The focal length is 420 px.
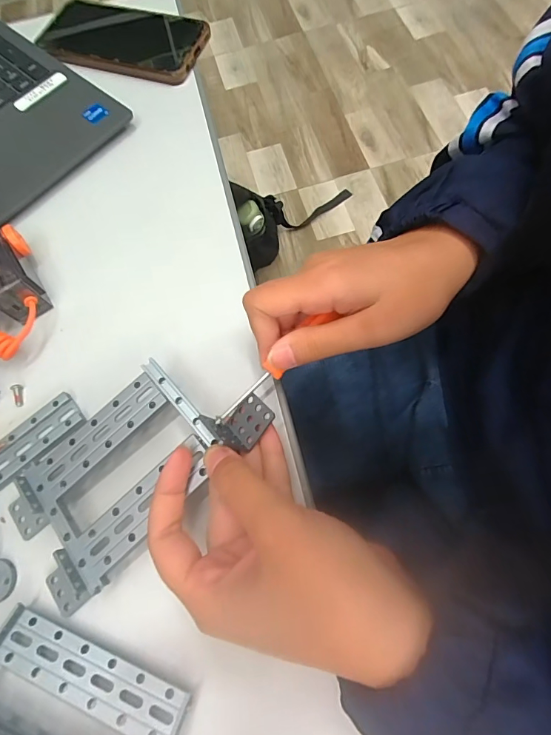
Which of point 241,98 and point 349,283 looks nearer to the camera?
point 349,283

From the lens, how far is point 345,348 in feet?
0.751

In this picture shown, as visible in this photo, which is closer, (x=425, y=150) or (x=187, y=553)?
(x=187, y=553)

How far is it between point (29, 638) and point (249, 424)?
0.153 m

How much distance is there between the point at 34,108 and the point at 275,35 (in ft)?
4.001

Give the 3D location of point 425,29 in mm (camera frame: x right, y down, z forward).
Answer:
(451, -1017, 1196)

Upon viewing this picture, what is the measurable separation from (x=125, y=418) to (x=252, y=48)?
140.4 centimetres

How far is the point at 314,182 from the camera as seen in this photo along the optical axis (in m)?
1.062

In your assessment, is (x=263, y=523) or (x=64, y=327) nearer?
(x=263, y=523)

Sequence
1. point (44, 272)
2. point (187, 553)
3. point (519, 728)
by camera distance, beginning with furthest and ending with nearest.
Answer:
point (44, 272) > point (187, 553) > point (519, 728)

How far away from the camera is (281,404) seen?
0.262 metres

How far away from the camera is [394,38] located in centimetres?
119.3

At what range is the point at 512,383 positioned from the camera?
313mm

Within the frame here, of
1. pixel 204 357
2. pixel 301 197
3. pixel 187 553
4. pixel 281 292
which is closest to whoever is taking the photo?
pixel 187 553

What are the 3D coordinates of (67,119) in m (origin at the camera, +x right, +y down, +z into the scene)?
(-0.176, -0.210, 0.333)

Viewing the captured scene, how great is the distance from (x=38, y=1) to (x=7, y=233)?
1.827m

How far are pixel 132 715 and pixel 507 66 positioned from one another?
59.23 inches

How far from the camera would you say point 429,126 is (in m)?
1.077

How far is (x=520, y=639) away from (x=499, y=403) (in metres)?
0.190

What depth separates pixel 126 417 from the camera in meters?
0.240

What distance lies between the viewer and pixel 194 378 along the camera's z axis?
0.268 m

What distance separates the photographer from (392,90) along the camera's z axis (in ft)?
3.667

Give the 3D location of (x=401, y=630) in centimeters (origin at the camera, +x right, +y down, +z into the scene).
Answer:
(4.6, 9.6, 16.7)
